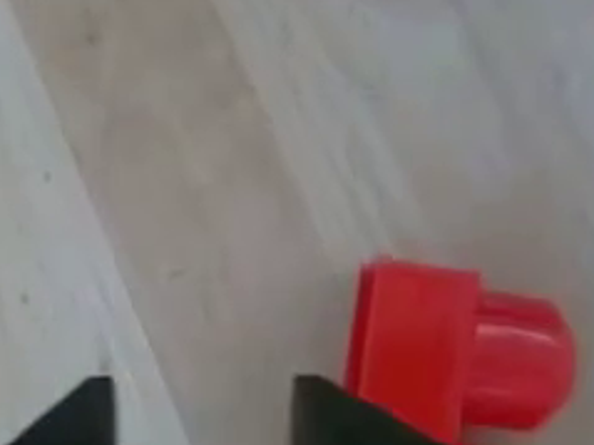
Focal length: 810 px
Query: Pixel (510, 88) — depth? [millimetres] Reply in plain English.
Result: From the lens, pixel (510, 88) is about 188 millimetres away.
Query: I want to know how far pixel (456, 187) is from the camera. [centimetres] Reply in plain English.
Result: Pixel (456, 187) appears at a camera distance of 18.7 centimetres.
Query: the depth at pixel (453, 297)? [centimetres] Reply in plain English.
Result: Pixel (453, 297) is at a depth of 14.6 centimetres.
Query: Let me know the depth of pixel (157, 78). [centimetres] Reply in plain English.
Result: Measured from the camera, pixel (157, 78) is 19.7 centimetres away.
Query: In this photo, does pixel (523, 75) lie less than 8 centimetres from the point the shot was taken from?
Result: No.
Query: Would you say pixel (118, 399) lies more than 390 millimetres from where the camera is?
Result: No.
